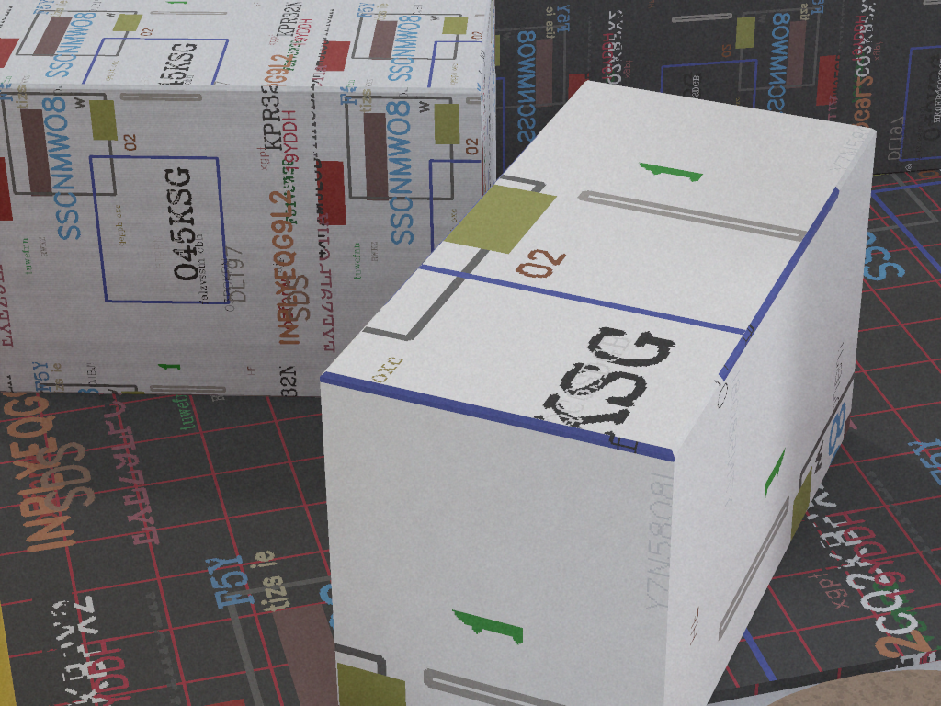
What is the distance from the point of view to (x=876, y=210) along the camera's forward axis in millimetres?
568

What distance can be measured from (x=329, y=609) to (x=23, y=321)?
10.6 centimetres

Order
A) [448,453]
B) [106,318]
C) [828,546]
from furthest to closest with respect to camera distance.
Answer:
[106,318] → [828,546] → [448,453]

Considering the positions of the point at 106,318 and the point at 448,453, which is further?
the point at 106,318

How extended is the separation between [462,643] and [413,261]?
0.113m

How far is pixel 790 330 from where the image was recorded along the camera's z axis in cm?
41.0

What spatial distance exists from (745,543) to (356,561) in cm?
7.3

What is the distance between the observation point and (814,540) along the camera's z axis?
1.480 ft

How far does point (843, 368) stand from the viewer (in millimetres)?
464

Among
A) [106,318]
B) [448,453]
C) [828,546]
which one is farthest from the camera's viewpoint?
[106,318]

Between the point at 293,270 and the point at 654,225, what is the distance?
0.098 m

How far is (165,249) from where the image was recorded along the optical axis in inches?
18.86

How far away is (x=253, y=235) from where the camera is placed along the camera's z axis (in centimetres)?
47.6

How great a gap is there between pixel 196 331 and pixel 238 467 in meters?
0.034

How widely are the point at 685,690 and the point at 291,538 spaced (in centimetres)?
9.9

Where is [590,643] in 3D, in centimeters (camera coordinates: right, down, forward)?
(2.0, 4.9, 37.7)

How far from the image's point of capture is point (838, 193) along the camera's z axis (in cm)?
42.5

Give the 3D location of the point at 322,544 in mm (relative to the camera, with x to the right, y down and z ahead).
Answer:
(-30, 38, 452)

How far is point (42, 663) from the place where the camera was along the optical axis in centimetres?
42.2

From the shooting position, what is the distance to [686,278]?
0.397m

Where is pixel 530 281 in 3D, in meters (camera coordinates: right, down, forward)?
(0.011, -0.012, 0.396)

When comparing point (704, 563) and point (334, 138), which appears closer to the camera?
point (704, 563)
